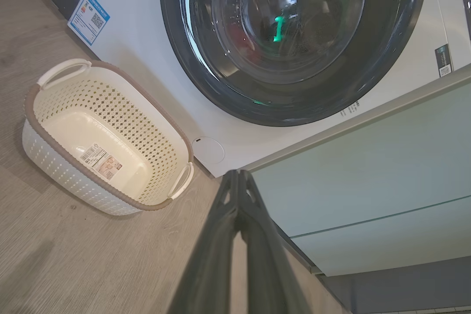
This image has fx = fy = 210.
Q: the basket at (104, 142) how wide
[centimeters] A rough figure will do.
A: 30 cm
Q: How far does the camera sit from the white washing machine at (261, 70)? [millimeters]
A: 499 mm
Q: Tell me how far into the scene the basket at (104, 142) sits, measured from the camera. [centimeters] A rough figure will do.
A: 51 cm
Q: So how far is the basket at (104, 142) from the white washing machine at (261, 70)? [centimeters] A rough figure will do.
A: 41 cm
